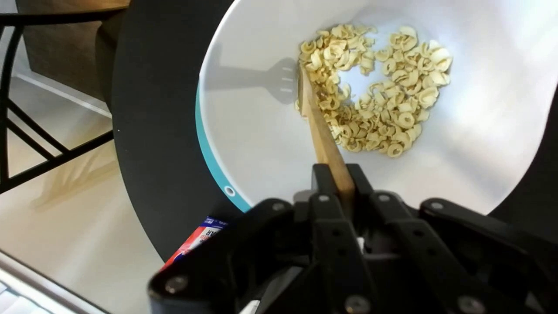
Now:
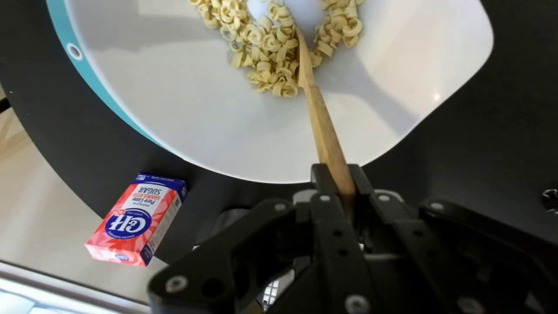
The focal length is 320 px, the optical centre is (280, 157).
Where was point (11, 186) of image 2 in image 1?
[84, 215]
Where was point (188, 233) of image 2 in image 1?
hidden
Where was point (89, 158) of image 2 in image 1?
[166, 197]
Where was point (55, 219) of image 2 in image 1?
[114, 251]
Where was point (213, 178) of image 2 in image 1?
hidden
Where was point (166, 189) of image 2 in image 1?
hidden
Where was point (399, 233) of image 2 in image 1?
on the gripper
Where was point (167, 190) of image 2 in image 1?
hidden
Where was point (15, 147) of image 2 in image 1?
[94, 180]
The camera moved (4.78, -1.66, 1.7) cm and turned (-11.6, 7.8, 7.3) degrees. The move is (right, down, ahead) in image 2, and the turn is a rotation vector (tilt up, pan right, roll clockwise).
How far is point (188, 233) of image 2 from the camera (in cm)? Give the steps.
Match in image 1: hidden, so can't triangulate
Depth ≈ 75.1 cm
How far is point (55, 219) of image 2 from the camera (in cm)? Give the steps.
Match in image 1: (114, 251)
Lens distortion: small
Corrected for the turn = (114, 251) rotated by (11.6, -7.8, -7.3) degrees = (74, 212)
Parallax in x = 74 - 55 = 19 px
Pixels from centre = 74 - 280 = -206 px
Depth = (focal length × move right - pixels from centre × move ahead) / parallax = (320 × 4.78 - (-206) × 1.7) / 19 = (1529.6 - (-350.2)) / 19 = 1879.8 / 19 = 98.9 cm
